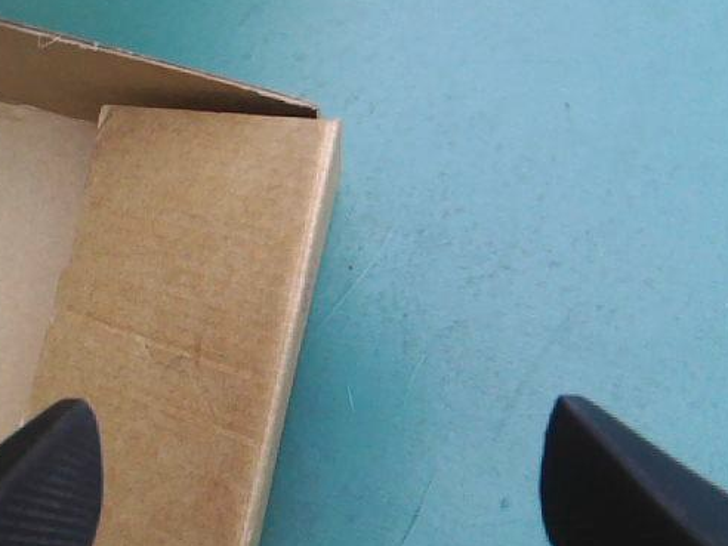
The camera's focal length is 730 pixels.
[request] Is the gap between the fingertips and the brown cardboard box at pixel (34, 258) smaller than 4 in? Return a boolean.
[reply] false
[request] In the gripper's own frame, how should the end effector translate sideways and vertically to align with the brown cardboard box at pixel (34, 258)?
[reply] left: 4.7 in, down: 1.5 in
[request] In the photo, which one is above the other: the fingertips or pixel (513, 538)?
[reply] the fingertips
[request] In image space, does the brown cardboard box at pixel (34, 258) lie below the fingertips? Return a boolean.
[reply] false
